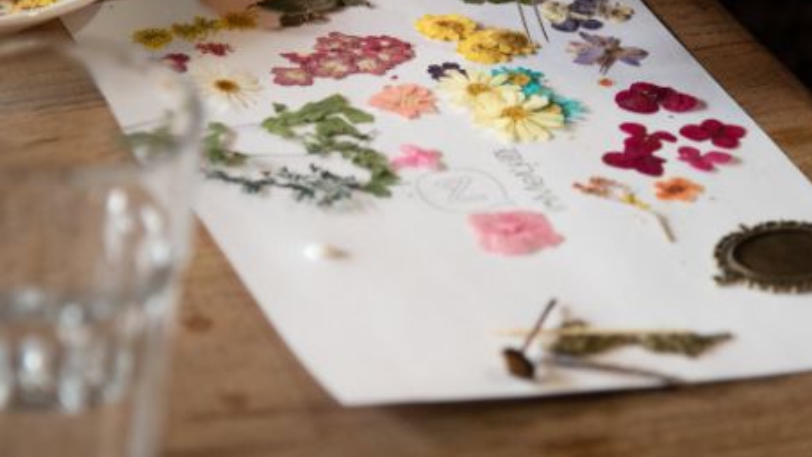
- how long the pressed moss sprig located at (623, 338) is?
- 2.3 inches
